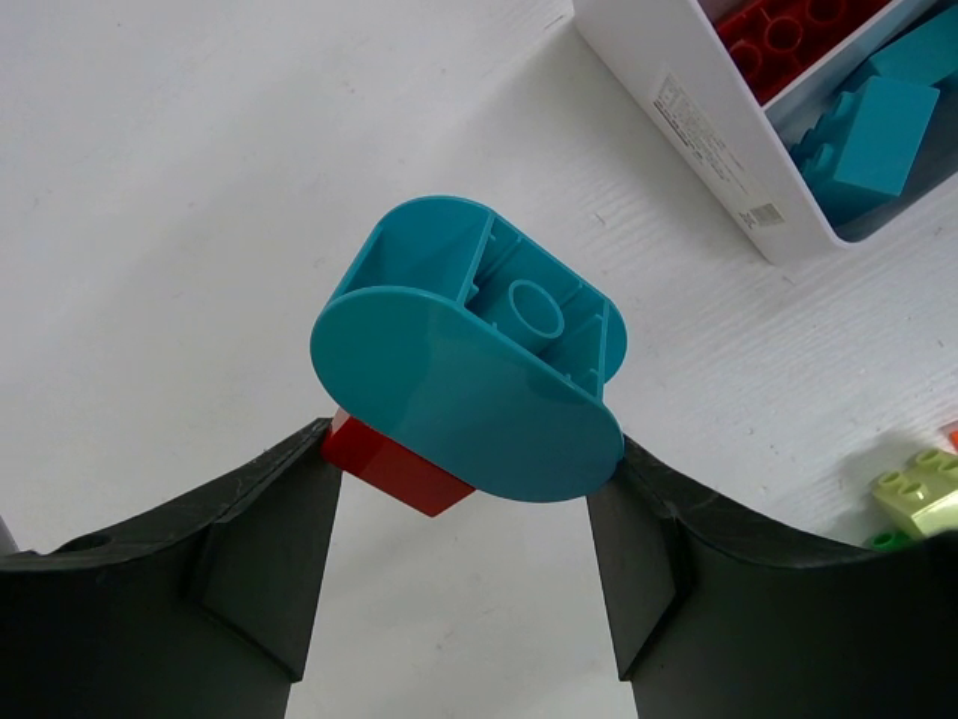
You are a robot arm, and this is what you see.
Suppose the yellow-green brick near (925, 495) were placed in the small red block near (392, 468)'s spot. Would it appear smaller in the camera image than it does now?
No.
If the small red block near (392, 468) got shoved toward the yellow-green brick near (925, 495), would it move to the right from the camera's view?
Yes.
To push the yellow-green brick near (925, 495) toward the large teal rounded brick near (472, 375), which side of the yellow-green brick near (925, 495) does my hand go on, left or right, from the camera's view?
Right.
